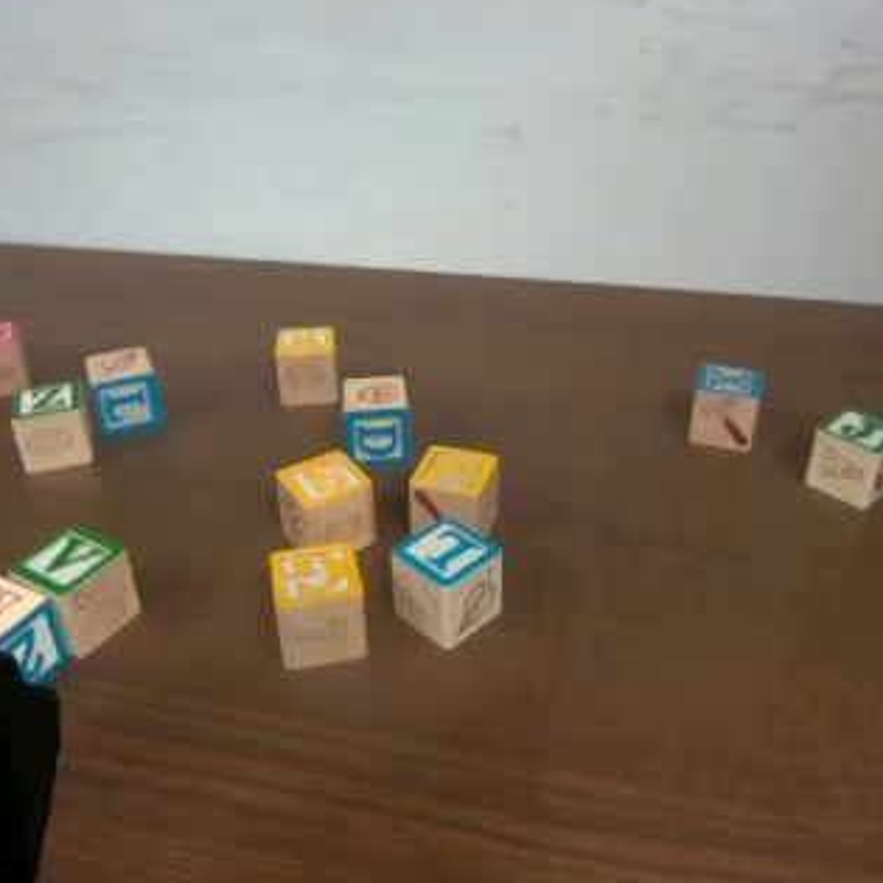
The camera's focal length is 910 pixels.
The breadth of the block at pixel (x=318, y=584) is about 29 millimeters.
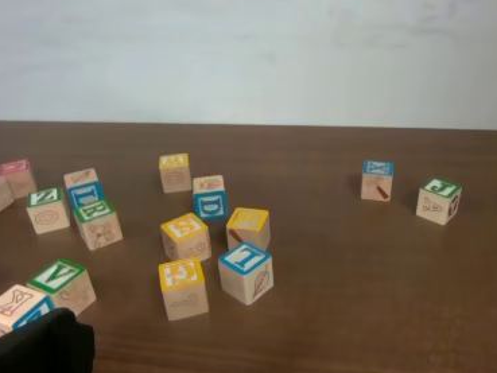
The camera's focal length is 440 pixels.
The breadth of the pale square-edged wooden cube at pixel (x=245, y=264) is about 45 millimeters.
